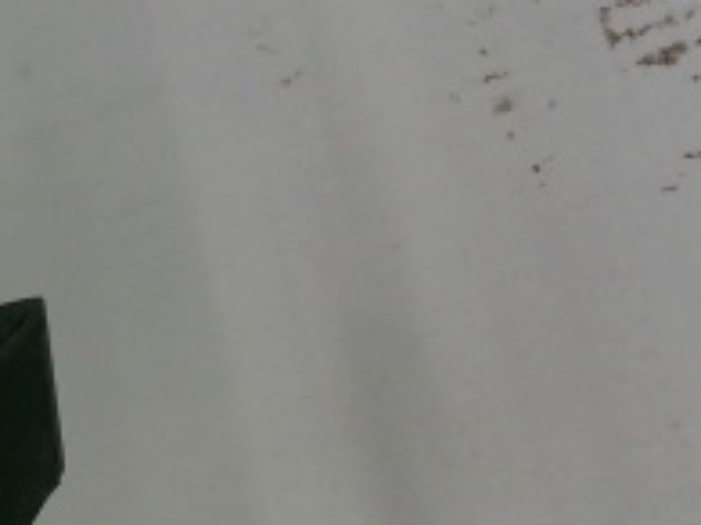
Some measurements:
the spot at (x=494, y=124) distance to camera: 247 millimetres
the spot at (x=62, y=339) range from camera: 237 millimetres
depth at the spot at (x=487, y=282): 237 millimetres
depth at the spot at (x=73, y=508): 226 millimetres
